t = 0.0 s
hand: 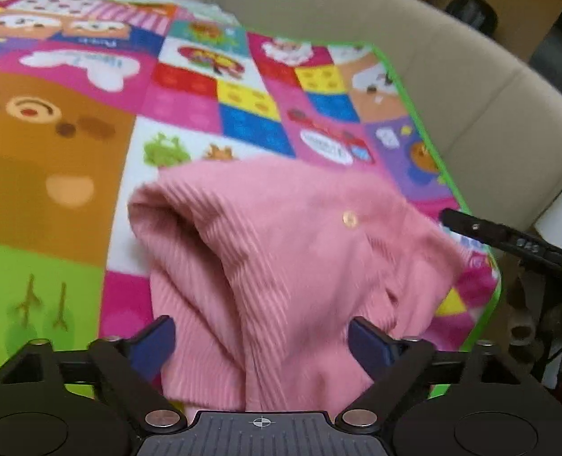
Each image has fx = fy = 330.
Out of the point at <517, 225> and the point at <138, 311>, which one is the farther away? The point at <517, 225>.
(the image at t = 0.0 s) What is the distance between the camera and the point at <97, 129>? 25 cm.
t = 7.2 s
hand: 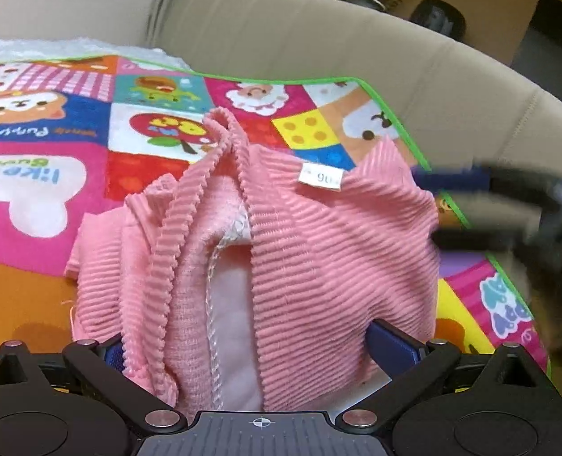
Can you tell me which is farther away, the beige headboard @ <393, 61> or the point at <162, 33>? The point at <162, 33>.
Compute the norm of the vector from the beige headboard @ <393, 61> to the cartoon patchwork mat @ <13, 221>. 63 cm.
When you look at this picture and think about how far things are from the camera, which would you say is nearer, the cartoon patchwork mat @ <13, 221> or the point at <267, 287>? The point at <267, 287>.
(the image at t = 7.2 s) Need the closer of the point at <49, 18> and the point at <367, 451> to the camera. The point at <367, 451>.
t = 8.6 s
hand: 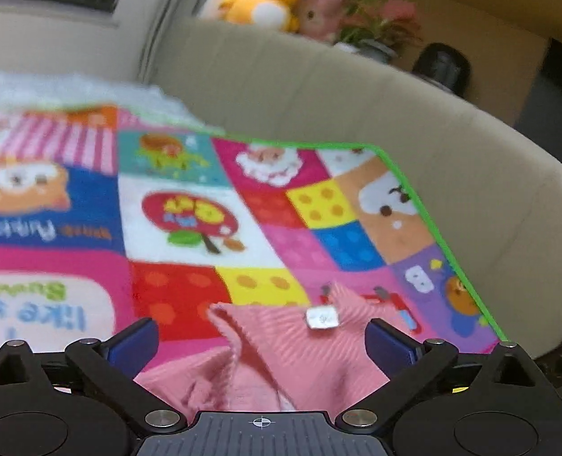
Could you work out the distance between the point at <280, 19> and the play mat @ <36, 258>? 120 cm.
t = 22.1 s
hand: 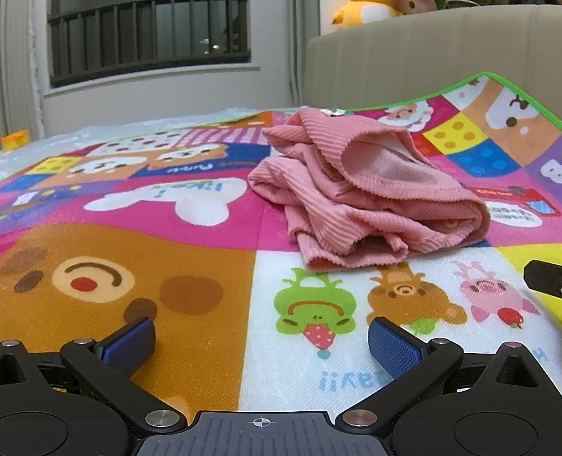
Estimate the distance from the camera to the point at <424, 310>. 17 cm.
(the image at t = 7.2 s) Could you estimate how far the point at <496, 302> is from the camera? 37 cm.
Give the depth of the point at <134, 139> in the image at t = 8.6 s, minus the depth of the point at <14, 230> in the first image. 41 cm.
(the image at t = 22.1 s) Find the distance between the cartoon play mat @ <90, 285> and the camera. 16 cm.
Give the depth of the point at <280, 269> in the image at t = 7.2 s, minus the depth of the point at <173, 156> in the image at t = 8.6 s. -46 cm.
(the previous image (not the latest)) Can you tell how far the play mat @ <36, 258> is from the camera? 23 cm.
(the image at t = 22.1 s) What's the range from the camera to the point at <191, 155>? 50 cm.
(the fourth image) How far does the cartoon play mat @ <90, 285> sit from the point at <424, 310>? 18 cm.
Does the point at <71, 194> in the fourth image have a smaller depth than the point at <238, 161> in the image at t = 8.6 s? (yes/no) Yes.
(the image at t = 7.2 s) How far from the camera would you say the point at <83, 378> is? 7 cm.
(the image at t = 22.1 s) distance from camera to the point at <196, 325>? 15 cm.
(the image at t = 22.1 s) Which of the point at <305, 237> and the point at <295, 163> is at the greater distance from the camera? The point at <295, 163>.
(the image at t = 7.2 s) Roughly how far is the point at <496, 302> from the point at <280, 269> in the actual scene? 40 cm.
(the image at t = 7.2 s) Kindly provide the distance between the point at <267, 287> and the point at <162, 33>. 139 cm.
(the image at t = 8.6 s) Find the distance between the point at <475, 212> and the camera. 49 cm.
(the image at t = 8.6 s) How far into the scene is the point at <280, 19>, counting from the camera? 109 cm.
